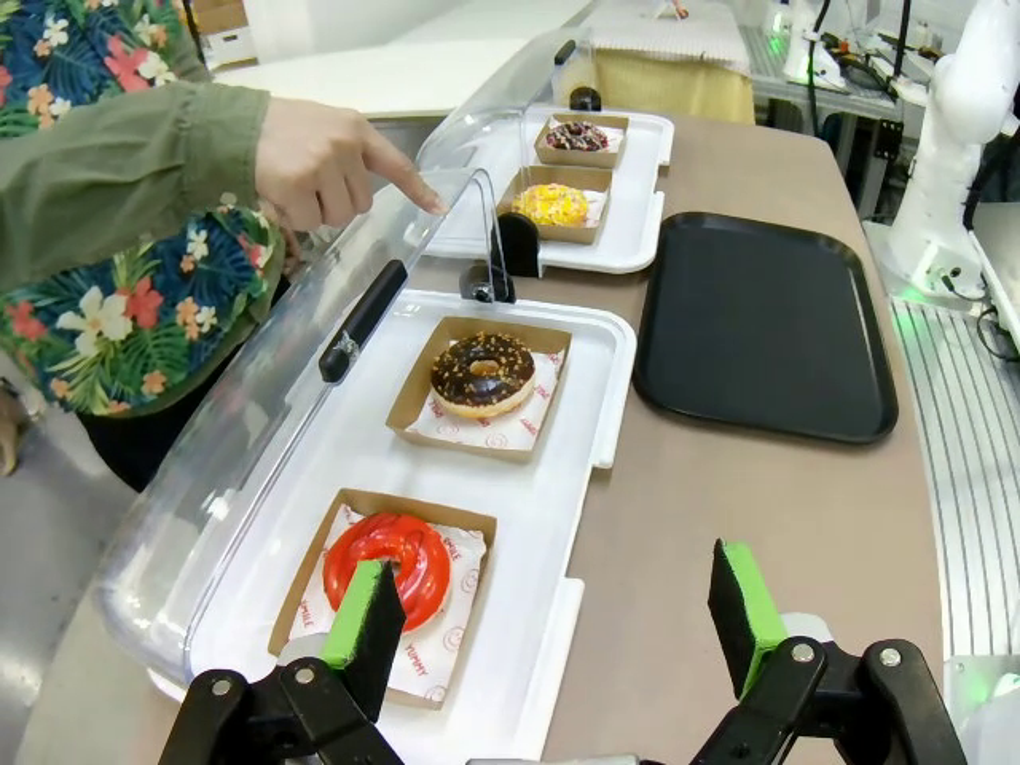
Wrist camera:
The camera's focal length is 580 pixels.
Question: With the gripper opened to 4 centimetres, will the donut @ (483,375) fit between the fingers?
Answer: No

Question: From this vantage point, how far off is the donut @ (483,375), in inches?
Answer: The camera is 20.0 inches from the donut @ (483,375).

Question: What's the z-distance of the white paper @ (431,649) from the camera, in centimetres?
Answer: That's 37.2 centimetres.

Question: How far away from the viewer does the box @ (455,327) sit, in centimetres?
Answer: About 56.4 centimetres from the camera.

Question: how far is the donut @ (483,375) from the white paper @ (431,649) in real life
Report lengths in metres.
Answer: 0.239 metres or so.

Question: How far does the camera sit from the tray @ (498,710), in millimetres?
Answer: Roughly 341 millimetres from the viewpoint.

